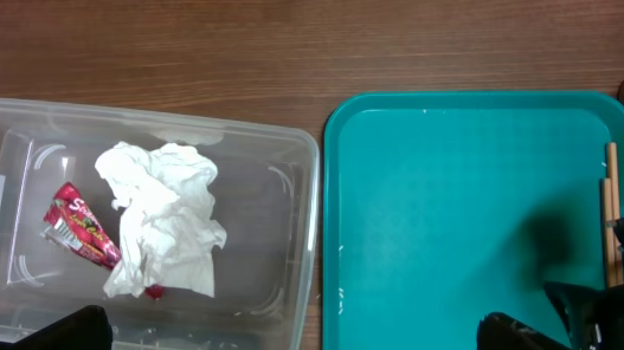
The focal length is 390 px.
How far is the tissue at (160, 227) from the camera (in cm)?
35.8
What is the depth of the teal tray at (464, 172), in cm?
38.3
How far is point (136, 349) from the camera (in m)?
0.303
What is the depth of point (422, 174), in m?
0.387
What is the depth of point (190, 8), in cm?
41.8
